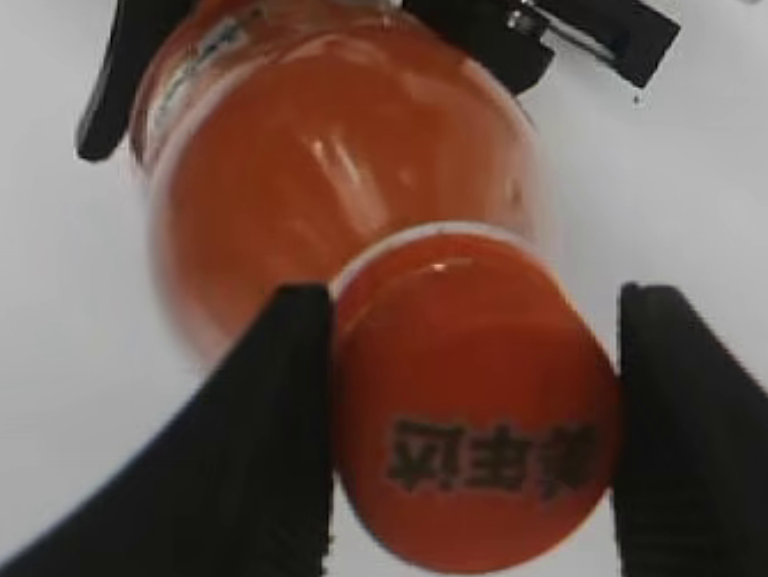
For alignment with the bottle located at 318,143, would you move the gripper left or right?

left

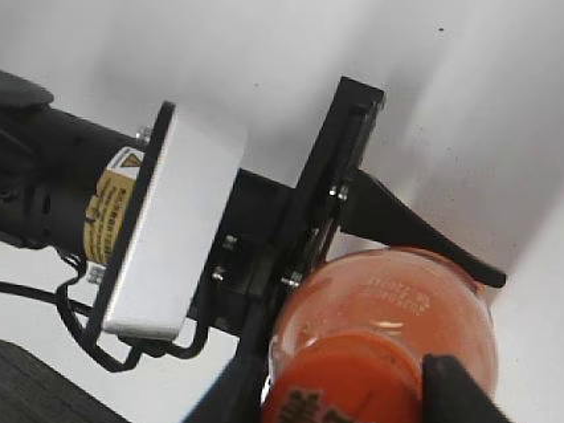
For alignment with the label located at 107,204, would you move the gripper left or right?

left

